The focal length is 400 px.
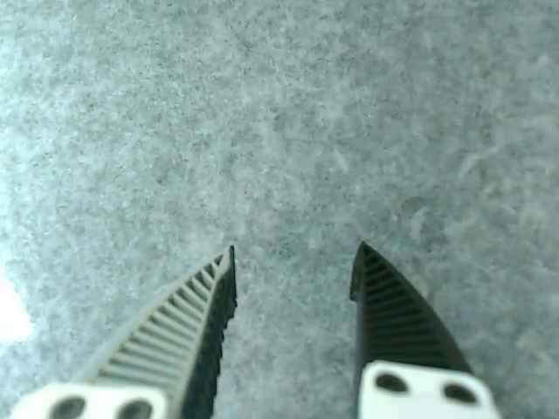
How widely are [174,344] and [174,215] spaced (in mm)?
76

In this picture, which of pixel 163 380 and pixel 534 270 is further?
pixel 534 270

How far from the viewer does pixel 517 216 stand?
152mm

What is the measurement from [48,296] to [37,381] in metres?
0.03

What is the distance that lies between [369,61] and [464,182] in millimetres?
61

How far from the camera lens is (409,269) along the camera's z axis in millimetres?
151

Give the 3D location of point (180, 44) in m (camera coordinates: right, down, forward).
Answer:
(-0.037, -0.067, 0.166)

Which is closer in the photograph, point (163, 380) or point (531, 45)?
point (163, 380)

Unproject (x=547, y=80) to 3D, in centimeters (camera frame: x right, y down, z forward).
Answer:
(10.9, -4.9, 15.6)

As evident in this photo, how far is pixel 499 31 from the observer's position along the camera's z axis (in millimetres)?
159

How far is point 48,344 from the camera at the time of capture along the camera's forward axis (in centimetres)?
15.5

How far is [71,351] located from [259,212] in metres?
0.09

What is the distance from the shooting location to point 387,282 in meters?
0.11

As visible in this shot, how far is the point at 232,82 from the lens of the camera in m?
0.16

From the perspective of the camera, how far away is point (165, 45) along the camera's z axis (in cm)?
16.6

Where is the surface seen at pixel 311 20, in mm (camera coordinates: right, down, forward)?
(17, -76, 165)

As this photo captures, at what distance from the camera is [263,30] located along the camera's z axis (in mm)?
165

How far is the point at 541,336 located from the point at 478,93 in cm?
9.5

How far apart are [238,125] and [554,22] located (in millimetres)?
133

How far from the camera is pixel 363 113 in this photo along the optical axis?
0.16m
